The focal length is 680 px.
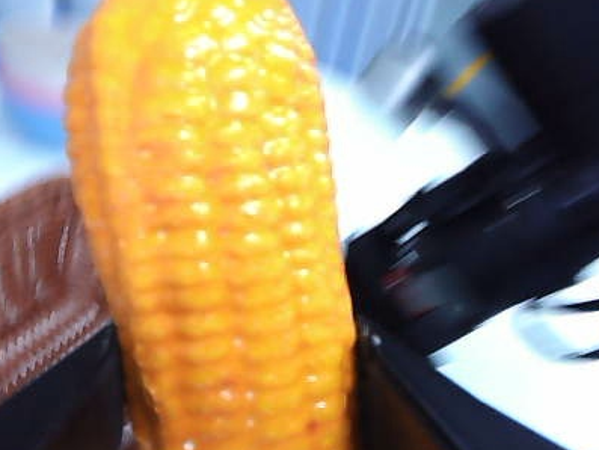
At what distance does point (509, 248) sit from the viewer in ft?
0.988

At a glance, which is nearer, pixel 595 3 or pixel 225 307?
pixel 225 307

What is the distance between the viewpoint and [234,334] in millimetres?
112

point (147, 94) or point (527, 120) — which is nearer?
point (147, 94)

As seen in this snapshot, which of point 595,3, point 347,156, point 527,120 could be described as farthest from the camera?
point 347,156

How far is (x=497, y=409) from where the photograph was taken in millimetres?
106

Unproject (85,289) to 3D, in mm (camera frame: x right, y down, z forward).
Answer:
(-147, 44, 461)

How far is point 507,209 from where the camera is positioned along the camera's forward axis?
0.300 m

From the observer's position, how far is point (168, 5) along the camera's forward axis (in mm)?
103

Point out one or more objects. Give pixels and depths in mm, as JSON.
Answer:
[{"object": "corn", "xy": [213, 263], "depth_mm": 109}]

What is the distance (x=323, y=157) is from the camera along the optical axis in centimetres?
11.8

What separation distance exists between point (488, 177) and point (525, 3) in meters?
0.079

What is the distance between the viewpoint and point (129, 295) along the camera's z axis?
0.368 feet

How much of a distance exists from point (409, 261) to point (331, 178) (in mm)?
199

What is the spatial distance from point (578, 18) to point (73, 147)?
0.696 ft

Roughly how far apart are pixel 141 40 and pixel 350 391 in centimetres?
7.2

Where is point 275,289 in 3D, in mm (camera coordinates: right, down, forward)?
(-4, 10, 112)

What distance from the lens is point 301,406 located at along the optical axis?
0.117 m
